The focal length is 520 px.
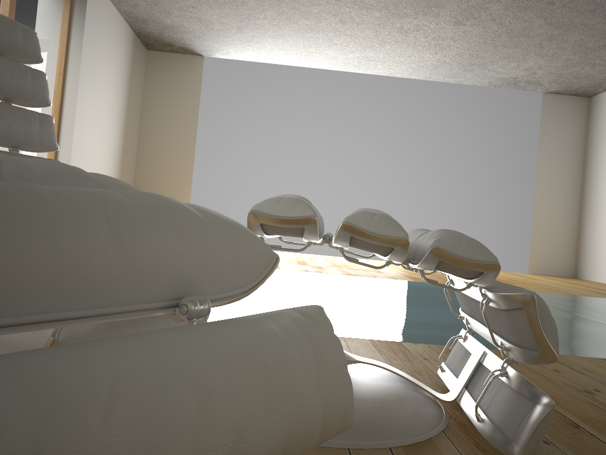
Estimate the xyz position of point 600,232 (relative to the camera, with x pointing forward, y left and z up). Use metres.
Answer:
(6.61, -3.75, -0.26)

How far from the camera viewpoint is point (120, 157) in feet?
20.0

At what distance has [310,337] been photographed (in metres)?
0.45

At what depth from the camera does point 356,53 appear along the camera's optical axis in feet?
20.4

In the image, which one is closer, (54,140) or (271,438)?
(271,438)

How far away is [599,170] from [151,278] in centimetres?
747

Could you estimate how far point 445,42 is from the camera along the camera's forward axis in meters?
5.60

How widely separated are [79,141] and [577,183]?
20.3 ft

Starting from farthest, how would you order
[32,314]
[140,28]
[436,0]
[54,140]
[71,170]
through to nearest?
1. [140,28]
2. [436,0]
3. [54,140]
4. [71,170]
5. [32,314]

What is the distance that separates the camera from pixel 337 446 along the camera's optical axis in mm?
912

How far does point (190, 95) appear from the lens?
684 centimetres

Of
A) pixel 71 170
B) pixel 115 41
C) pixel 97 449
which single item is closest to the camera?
pixel 97 449

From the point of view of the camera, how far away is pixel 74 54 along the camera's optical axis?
4.70m

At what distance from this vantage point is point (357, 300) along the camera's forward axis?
2840 millimetres

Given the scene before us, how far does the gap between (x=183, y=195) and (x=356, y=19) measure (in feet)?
10.3

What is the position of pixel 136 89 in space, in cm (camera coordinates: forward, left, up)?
(650, 206, 151)

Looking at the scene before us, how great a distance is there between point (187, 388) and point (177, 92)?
6.90m

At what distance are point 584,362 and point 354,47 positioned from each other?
4851mm

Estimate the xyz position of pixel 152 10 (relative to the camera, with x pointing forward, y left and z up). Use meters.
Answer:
(5.45, 1.56, 2.09)

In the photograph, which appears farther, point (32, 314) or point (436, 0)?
point (436, 0)

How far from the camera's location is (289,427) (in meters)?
0.37

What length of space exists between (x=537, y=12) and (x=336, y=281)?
3064mm

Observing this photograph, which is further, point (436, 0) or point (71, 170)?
point (436, 0)
